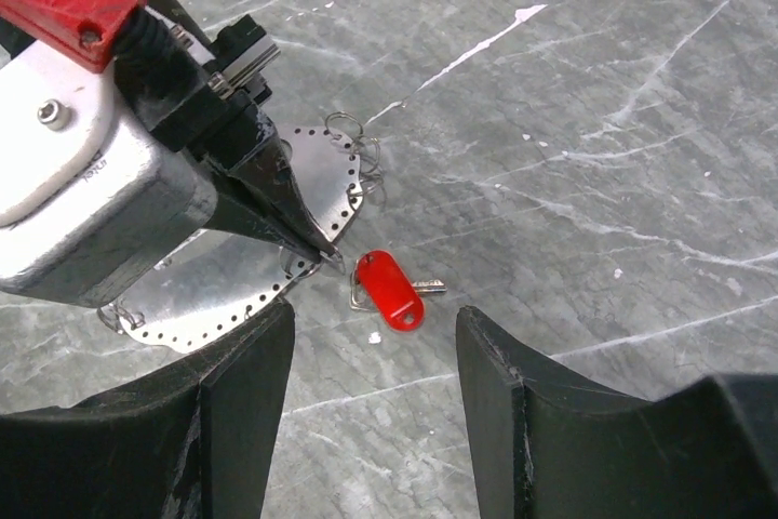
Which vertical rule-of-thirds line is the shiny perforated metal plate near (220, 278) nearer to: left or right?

left

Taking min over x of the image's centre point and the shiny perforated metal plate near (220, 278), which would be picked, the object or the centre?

the object

